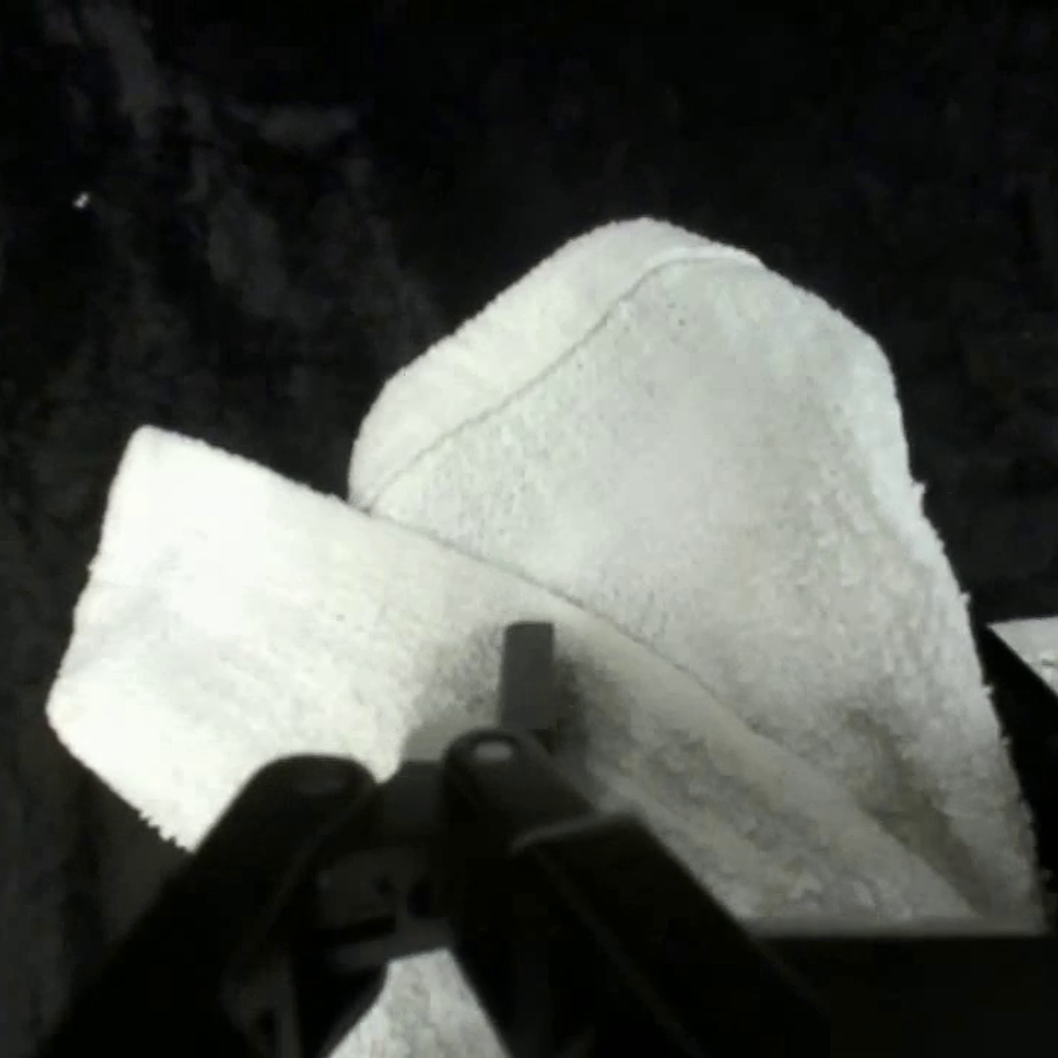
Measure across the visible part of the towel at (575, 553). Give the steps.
Actual size ≈ 12.6 cm
Edges: (110, 493), (967, 604)
Size in pixels = √((967 - 110)² + (604 - 493)²) = 864 px
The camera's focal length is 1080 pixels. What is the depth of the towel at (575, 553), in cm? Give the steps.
Distance = focal length × actual size / size in pixels = 1080 × 12.6 / 864 = 15.8 cm
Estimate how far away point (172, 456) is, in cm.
16.4
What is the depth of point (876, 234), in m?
0.18
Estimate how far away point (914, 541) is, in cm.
13.8
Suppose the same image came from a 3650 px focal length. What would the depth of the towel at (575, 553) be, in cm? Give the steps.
Distance = focal length × actual size / size in pixels = 3650 × 12.6 / 864 = 53.2 cm
